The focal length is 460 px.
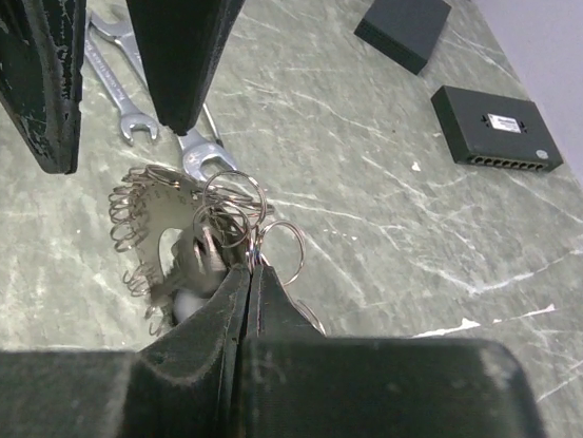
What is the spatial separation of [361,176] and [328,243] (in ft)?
0.307

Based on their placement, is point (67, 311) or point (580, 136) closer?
point (67, 311)

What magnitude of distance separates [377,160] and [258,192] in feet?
0.503

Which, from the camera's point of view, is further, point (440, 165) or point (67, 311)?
point (440, 165)

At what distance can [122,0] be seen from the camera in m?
0.466

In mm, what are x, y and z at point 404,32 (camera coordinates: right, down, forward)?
(145, -240, 594)

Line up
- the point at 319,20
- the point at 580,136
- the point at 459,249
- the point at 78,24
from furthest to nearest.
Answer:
the point at 580,136, the point at 319,20, the point at 459,249, the point at 78,24

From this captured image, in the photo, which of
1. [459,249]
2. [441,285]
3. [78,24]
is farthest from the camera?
[459,249]

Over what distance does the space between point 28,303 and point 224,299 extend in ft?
0.848

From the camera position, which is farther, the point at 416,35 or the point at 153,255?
the point at 416,35

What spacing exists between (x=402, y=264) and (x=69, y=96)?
37.9 centimetres

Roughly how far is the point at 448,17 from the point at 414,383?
0.780 m

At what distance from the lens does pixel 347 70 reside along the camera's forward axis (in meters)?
0.552

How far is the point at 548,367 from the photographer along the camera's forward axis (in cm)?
45.4

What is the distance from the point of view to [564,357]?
1.539 ft

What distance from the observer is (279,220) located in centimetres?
41.5

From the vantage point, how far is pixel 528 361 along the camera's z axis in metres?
0.449

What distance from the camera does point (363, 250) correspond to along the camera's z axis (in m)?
0.435

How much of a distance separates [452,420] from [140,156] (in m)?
0.393

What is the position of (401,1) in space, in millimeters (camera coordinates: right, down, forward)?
(149, -296, 627)

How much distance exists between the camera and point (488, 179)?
1.827ft

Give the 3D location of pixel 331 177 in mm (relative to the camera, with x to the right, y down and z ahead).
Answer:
(39, -41, 462)

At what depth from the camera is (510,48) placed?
2.348 feet
